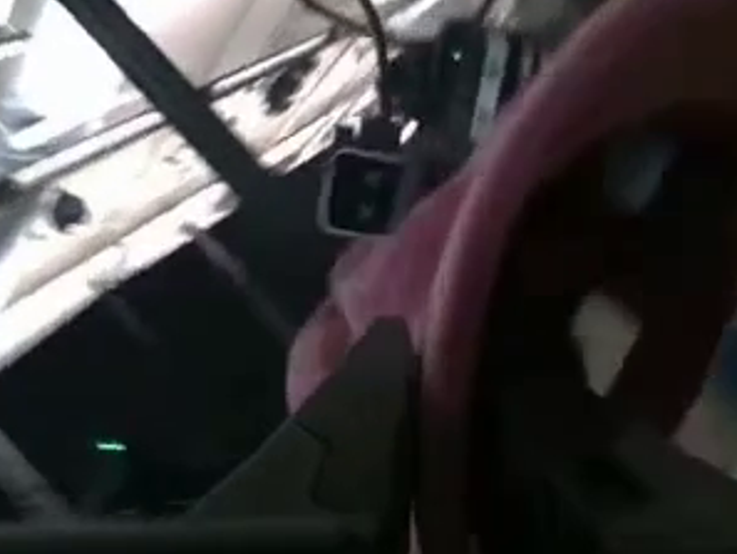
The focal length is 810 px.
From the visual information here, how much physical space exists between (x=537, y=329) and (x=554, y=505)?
0.034m

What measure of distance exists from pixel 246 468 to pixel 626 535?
0.029m

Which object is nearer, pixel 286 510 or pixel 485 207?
pixel 286 510

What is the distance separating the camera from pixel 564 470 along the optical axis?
0.068m

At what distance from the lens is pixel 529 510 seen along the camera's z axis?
0.074m

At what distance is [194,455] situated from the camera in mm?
2522

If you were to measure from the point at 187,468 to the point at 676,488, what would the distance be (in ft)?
8.411

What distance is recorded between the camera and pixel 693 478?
0.065 m

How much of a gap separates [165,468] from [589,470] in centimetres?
253.9

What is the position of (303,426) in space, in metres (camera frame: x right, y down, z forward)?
(-0.006, 0.013, 0.071)

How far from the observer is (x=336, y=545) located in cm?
3.5

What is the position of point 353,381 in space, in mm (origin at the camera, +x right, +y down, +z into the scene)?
(-2, 10, 81)

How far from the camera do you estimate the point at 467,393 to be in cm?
8.7

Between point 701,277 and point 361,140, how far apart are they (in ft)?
0.959

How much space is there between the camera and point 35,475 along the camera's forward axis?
7.451ft

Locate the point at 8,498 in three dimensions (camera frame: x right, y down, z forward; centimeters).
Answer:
(-98.5, 60.2, 222.2)

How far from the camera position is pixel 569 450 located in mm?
71

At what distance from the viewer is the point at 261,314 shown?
2.905m
